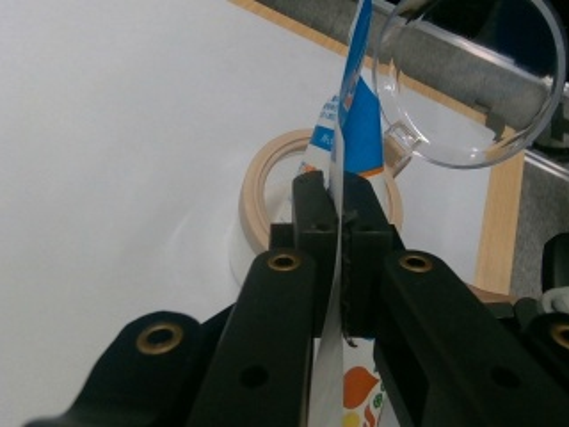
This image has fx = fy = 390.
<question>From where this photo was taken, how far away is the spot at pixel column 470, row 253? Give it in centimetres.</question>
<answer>around 30.2 cm</answer>
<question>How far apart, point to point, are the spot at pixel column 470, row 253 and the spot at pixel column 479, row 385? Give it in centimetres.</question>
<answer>around 28.3 cm</answer>
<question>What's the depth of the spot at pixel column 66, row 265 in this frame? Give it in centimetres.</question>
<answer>around 23.6 cm</answer>
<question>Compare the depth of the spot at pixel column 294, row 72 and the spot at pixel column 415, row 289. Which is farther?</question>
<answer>the spot at pixel column 294, row 72</answer>
